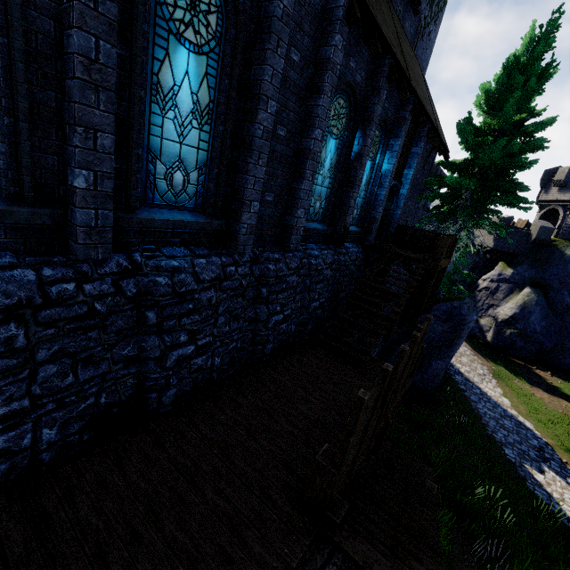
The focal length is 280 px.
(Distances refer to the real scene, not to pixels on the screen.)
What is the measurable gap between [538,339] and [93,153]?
108ft

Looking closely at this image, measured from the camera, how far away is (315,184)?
862cm

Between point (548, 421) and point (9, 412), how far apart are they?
23.7 metres

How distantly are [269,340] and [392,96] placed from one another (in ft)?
32.2

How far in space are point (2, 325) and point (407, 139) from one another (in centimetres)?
1480

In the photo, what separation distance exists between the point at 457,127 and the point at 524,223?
25.3 m

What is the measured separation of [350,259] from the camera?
11.1 metres

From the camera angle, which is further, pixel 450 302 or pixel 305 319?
pixel 450 302

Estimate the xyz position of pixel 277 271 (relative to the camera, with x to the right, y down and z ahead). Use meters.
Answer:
(-0.20, -0.36, 7.40)

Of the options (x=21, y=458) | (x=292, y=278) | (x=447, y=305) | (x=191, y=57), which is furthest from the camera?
(x=447, y=305)

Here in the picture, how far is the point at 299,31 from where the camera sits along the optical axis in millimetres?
6062

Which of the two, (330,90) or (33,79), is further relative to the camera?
(330,90)

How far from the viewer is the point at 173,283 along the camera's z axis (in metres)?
5.06

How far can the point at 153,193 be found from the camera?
4891 millimetres

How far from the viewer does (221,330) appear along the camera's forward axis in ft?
20.7

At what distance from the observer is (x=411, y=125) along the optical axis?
1277 cm

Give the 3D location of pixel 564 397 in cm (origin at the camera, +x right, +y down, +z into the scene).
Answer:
(1941, 783, 1981)

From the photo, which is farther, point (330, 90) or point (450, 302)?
point (450, 302)

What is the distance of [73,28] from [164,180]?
209 cm

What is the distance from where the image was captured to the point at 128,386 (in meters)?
4.94

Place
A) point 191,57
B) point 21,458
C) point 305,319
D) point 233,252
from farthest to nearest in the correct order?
point 305,319, point 233,252, point 191,57, point 21,458

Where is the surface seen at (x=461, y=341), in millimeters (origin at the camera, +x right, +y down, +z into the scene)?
(9799, 3135, 15797)

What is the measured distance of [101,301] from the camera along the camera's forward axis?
4.22 metres
